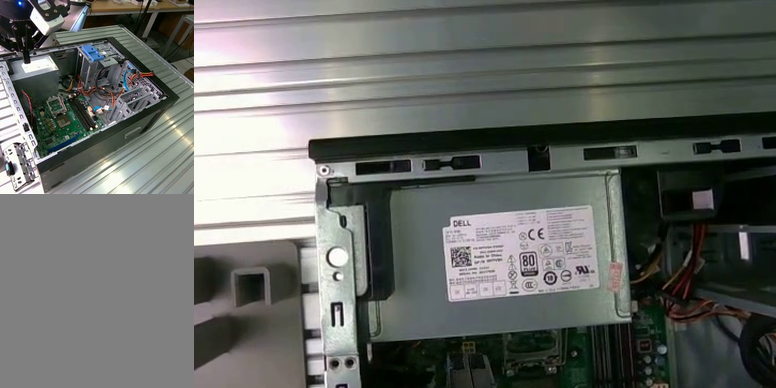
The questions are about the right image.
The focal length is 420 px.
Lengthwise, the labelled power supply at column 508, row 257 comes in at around 5.4 inches.
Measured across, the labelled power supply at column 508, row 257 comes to 3.6 inches.
